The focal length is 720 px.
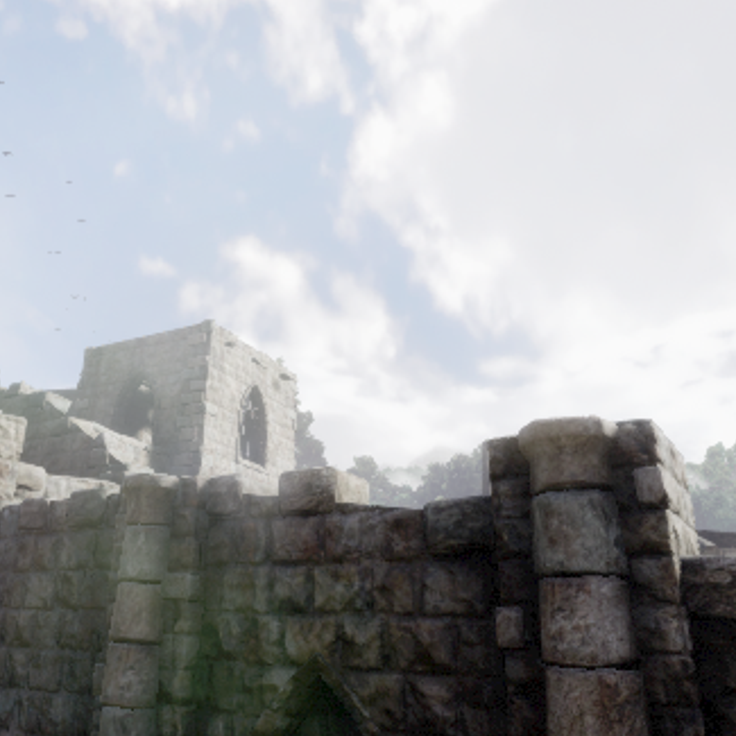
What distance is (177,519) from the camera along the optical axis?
7.94 meters

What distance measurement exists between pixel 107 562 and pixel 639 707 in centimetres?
603

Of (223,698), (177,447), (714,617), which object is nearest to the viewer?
(714,617)

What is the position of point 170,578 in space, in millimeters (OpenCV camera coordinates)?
(-2165, 2289, 7658)

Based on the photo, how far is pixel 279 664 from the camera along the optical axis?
707cm

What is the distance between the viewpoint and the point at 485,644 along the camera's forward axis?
6.23 metres

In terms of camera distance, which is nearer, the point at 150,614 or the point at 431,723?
the point at 431,723

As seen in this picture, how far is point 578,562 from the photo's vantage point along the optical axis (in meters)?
5.59

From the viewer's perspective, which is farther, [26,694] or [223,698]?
[26,694]

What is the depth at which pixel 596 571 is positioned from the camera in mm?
5568

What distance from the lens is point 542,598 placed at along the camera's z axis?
5719 millimetres

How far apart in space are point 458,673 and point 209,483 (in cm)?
339

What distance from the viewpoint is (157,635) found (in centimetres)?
750

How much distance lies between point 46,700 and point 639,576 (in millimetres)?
6944

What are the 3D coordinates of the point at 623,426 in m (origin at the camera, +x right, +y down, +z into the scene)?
(1.94, 0.46, 6.03)

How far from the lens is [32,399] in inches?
725

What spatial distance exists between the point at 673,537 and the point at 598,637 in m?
0.94

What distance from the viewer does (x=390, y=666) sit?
21.5ft

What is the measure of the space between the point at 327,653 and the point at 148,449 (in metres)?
16.8

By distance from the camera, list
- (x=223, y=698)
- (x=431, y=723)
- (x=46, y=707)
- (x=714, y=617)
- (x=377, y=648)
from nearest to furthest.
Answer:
(x=714, y=617)
(x=431, y=723)
(x=377, y=648)
(x=223, y=698)
(x=46, y=707)

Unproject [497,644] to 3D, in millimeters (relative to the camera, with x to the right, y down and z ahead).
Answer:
(958, 2163, 5917)

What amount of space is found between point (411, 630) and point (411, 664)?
276 mm

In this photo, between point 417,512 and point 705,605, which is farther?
point 417,512
